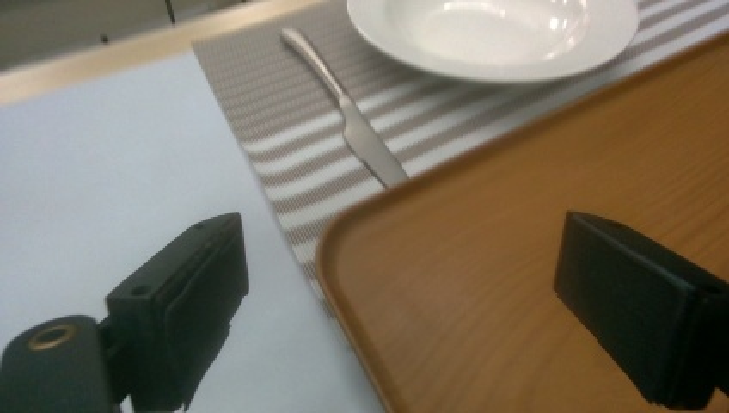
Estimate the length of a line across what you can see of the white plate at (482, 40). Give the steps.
True span: about 17.2 cm
Edge pixels: (370, 41), (628, 41)
Span in pixels = 628 - 370 = 258 px
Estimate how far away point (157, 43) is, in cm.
33.3
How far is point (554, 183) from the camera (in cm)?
21.4
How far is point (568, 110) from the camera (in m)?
0.239
